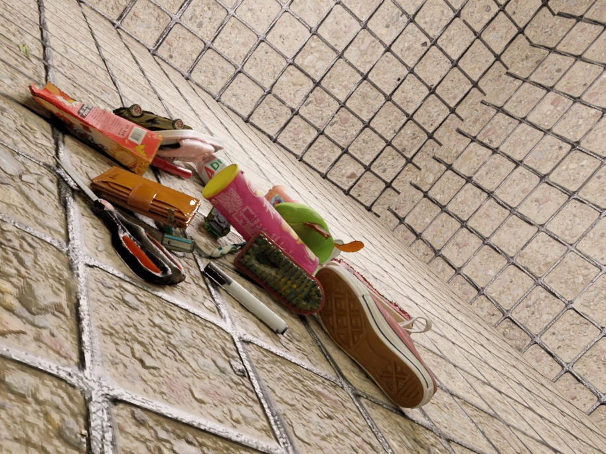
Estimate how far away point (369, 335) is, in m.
0.86
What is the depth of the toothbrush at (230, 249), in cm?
93.0
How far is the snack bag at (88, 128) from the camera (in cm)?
93.2
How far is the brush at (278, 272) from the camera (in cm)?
90.0
